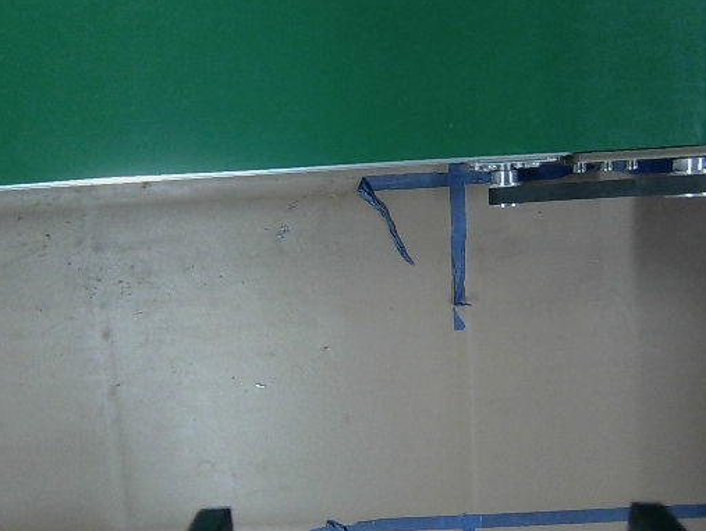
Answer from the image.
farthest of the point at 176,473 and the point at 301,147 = The point at 176,473
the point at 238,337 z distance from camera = 0.449 metres
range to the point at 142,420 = 0.458 metres
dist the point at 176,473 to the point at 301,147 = 0.254 metres
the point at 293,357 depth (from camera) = 0.447 metres
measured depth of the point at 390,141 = 0.357 metres
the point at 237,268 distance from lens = 0.444 metres
